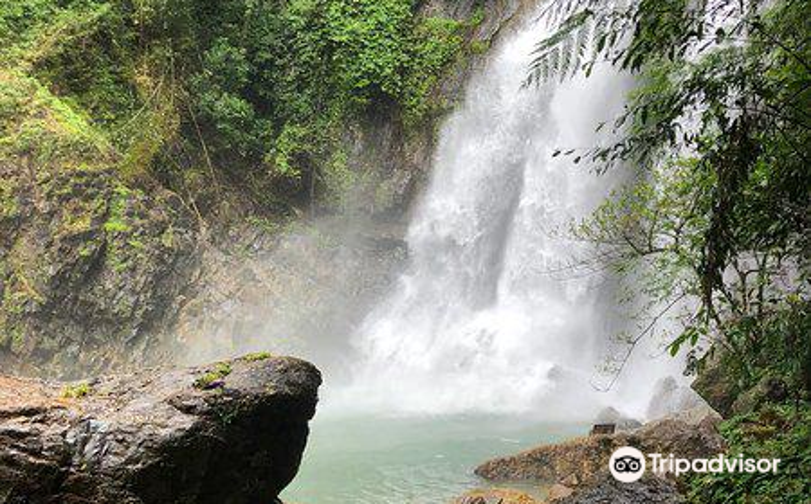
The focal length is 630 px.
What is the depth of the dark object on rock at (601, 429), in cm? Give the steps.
Edge pixels: (590, 429), (615, 428)
Real size: about 36.6 cm
Size in the image = sqrt((615 - 590)^2 + (429 - 428)^2) = 25 px
Depth = focal length * real size / size in the image = 630 * 36.6 / 25 = 922.3 cm
